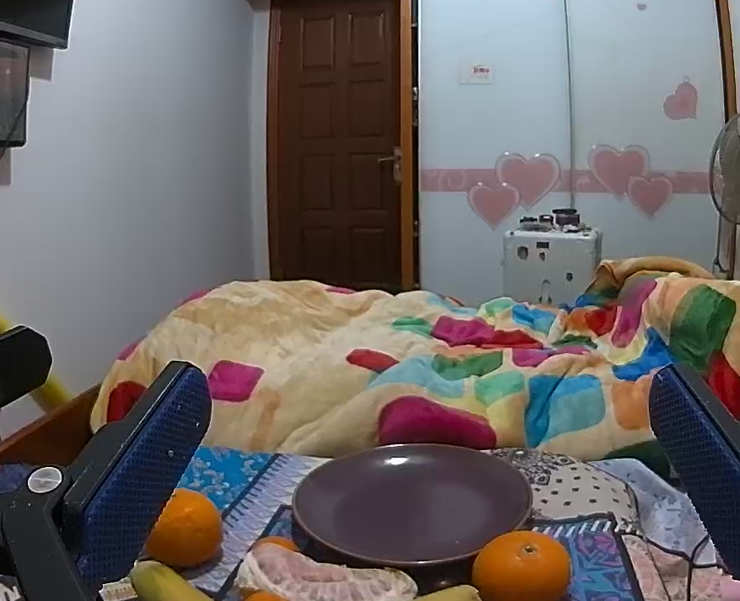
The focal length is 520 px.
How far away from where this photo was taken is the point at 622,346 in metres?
0.931

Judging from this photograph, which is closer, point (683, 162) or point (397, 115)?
point (683, 162)

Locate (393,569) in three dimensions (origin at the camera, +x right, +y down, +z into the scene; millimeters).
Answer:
(11, 184, 323)

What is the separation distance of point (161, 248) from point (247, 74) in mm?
1306

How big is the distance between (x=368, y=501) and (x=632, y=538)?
0.727ft

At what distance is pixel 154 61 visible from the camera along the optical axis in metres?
1.904

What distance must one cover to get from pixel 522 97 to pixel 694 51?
0.865 meters

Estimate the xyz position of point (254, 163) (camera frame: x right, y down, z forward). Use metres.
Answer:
(-0.697, -0.793, 2.985)

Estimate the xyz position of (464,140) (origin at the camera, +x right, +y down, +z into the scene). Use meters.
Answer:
(0.409, -0.695, 2.172)

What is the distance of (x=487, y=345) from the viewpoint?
3.562ft

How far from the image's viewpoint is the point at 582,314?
3.930 ft

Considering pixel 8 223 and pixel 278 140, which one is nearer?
pixel 8 223

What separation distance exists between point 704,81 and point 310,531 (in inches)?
95.41

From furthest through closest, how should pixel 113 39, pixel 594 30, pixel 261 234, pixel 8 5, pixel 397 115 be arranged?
1. pixel 261 234
2. pixel 397 115
3. pixel 594 30
4. pixel 113 39
5. pixel 8 5

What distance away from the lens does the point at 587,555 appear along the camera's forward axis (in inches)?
13.01

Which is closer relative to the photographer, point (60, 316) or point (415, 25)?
point (60, 316)

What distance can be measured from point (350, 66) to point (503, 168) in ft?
3.902

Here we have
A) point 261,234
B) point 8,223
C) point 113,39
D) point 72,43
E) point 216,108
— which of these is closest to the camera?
point 8,223

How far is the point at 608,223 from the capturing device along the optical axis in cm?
208.9

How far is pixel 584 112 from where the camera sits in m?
2.016

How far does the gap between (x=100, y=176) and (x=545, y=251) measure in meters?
1.658

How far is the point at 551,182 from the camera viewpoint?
2.120 metres

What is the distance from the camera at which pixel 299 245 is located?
3.045m
